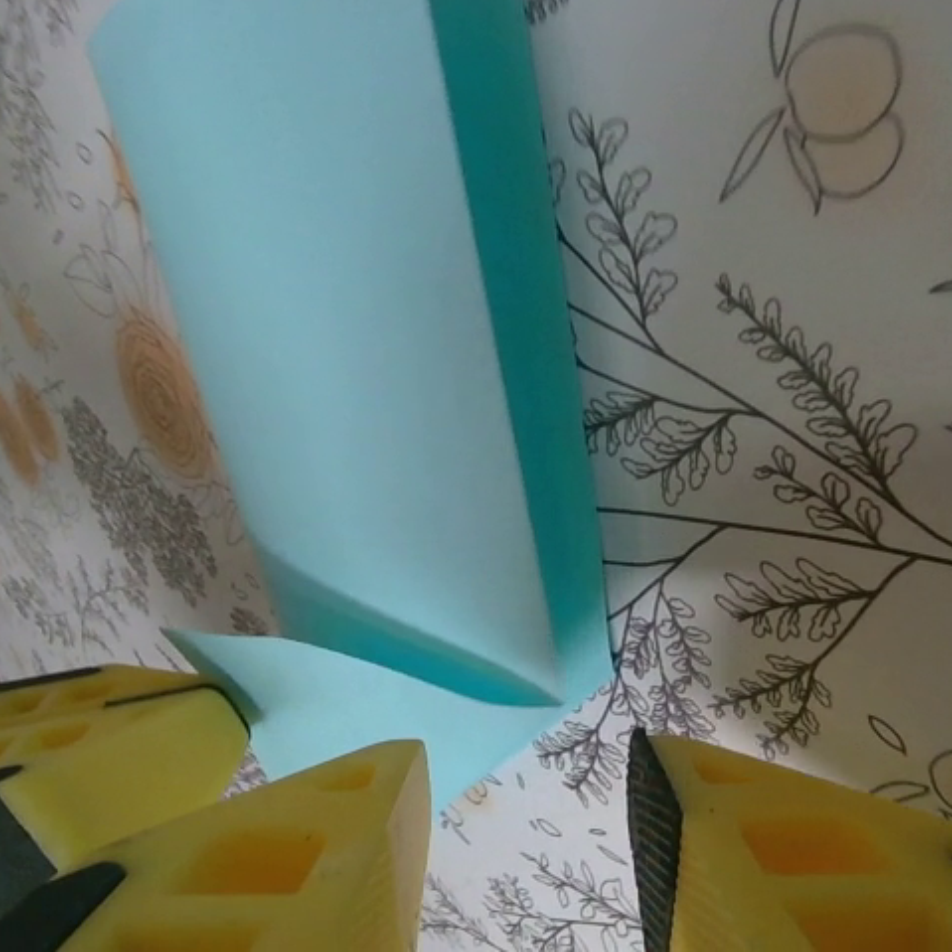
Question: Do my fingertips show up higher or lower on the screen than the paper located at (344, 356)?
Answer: The fingertips are lower in the photo.

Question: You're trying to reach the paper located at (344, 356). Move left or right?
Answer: Easy: left.

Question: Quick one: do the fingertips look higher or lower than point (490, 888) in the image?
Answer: The fingertips are higher in the image.

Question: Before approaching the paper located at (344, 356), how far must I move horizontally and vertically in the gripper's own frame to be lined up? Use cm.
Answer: It's 2.6 cm left and 4.1 cm up in the gripper's frame.

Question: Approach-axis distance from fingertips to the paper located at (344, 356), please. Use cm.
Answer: The paper located at (344, 356): 3.7 cm.

